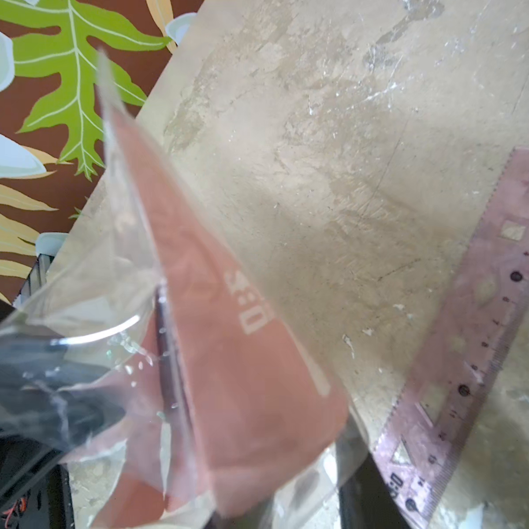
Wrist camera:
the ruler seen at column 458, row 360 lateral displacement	0.066 meters right
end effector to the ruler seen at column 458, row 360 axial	0.036 meters
